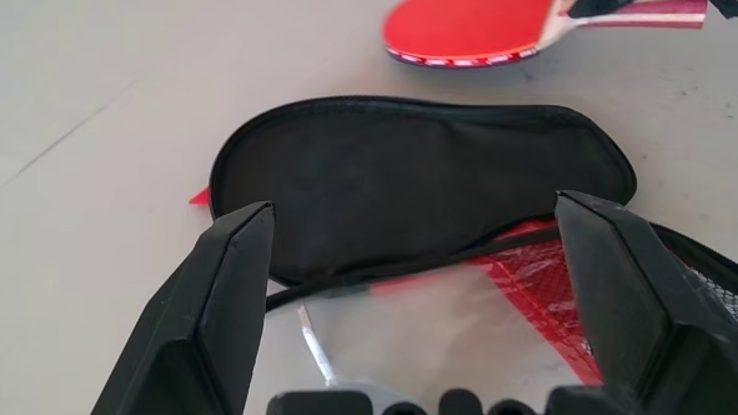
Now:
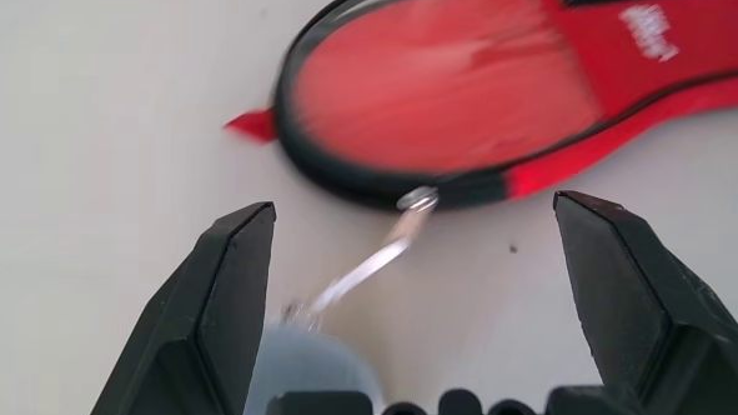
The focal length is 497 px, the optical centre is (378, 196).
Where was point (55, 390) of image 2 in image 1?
hidden
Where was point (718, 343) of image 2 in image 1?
on the gripper
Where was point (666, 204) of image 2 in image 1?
hidden
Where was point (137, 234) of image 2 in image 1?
hidden
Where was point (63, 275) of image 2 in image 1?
hidden
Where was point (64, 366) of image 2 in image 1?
hidden
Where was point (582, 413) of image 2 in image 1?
on the gripper
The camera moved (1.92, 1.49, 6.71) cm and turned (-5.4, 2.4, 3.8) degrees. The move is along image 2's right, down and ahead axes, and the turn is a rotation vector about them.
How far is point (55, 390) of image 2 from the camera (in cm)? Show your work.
In image 1: hidden, so can't triangulate
Depth by eye ~ 19.2 cm
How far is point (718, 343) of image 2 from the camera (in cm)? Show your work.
In image 1: it moves with the camera, so can't triangulate
Depth by eye ~ 6.9 cm
